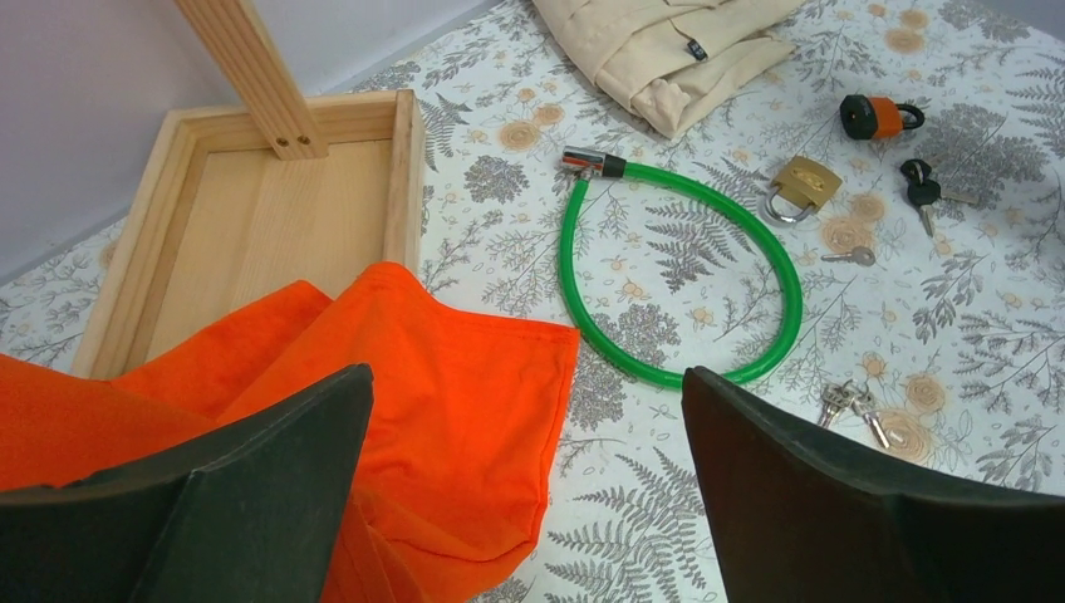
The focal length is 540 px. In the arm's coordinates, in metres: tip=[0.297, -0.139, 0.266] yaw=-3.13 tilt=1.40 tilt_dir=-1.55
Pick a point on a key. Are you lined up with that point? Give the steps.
Key: at (859, 256)
Going straight down, the gripper lands at: (556, 522)
Error right in the picture ~ 0.260 m
Error up in the picture ~ 0.208 m
Picture right, in the arm's axes = (cos(yaw), sin(yaw)) = (cos(-3.13), sin(-3.13)) = (-1.000, -0.012)
Picture up, in the arm's axes = (-sin(yaw), cos(yaw)) = (0.012, -1.000)
Move = error right * picture right + error up * picture up = 0.260 * (-1.000, -0.012) + 0.208 * (0.012, -1.000) = (-0.258, -0.211) m
Goal = tip + move = (0.297, -0.139) + (-0.258, -0.211) = (0.039, -0.350) m
Length of the move = sqrt((-0.258)**2 + (-0.211)**2) = 0.333 m
Lined up (within 0.02 m)? 0.333 >= 0.02, so no
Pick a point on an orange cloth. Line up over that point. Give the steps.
Orange cloth: at (471, 369)
Going straight down, the gripper lands at: (556, 522)
Error right in the picture ~ -0.063 m
Error up in the picture ~ 0.109 m
Picture right, in the arm's axes = (cos(yaw), sin(yaw)) = (cos(-3.13), sin(-3.13)) = (-1.000, -0.012)
Picture up, in the arm's axes = (-sin(yaw), cos(yaw)) = (0.012, -1.000)
Move = error right * picture right + error up * picture up = -0.063 * (-1.000, -0.012) + 0.109 * (0.012, -1.000) = (0.064, -0.108) m
Goal = tip + move = (0.297, -0.139) + (0.064, -0.108) = (0.361, -0.247) m
Length of the move = sqrt(0.064**2 + (-0.108)**2) = 0.126 m
Lined up to begin with (within 0.02 m)? 0.126 >= 0.02, so no
